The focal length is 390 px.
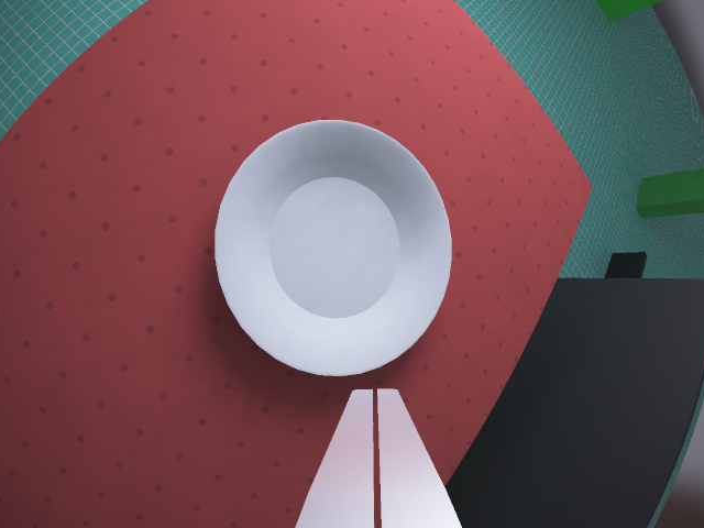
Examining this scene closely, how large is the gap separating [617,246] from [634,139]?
810 millimetres

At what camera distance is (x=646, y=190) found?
71.78 inches

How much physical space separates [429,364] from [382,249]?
4.92 inches

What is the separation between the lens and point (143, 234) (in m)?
0.261

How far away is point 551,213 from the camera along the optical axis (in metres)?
0.454

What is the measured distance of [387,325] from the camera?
1.092 feet

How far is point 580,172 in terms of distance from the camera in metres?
0.490

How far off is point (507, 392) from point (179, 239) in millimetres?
663

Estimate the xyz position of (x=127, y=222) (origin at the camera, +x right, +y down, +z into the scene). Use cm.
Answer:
(-16.9, -3.1, 25.5)

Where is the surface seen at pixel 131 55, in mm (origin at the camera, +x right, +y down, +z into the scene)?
(-184, -170, 251)

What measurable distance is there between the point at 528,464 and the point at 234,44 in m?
0.711

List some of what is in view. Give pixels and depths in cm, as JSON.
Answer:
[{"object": "plate", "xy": [332, 248], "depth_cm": 32.1}]

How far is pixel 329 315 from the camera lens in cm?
31.9

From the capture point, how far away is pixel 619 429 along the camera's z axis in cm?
45.6

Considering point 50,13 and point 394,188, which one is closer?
point 394,188

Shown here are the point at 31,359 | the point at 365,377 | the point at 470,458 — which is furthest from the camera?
the point at 470,458

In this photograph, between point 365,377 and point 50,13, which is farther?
point 50,13

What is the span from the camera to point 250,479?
0.288 m
